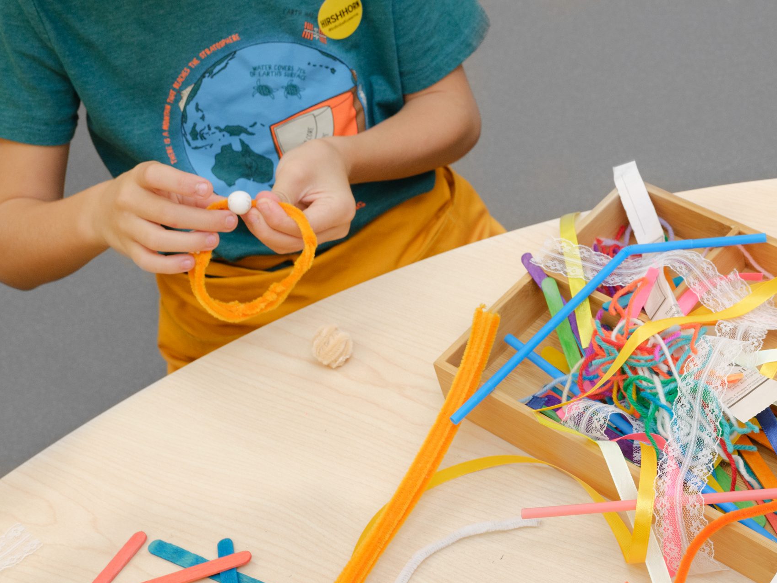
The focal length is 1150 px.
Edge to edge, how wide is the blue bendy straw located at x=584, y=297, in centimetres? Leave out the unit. 0.7
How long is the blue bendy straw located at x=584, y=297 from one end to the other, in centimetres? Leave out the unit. 21.6
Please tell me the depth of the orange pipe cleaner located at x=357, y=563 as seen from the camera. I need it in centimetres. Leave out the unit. 63.8
